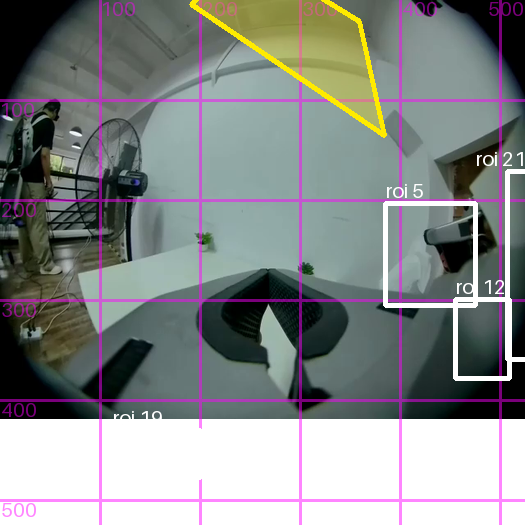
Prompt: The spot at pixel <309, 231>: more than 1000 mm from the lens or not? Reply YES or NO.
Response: NO

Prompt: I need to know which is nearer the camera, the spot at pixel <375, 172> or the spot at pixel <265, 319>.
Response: The spot at pixel <265, 319>

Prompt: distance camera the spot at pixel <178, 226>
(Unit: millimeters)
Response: 710 mm

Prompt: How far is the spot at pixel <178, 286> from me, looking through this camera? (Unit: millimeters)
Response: 299 mm

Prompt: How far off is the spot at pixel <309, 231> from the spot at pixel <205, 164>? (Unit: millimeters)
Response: 688 mm

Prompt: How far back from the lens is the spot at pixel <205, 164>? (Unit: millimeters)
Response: 678 mm

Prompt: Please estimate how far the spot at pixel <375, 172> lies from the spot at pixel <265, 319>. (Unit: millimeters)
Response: 738 mm

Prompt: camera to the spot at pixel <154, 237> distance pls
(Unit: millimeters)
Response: 776 mm

